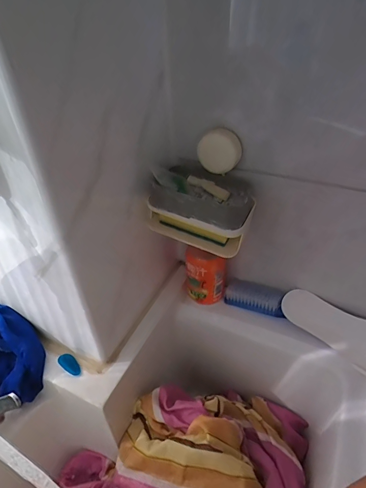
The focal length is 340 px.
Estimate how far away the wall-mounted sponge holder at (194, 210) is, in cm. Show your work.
Opposite edges: (149, 187), (249, 224)
Actual span: about 14.3 cm
Span in pixels = sqrt((249 - 149)^2 + (224 - 187)^2) = 107 px
Distance = focal length * actual span / span in pixels = 340 * 14.3 / 107 = 45.4 cm
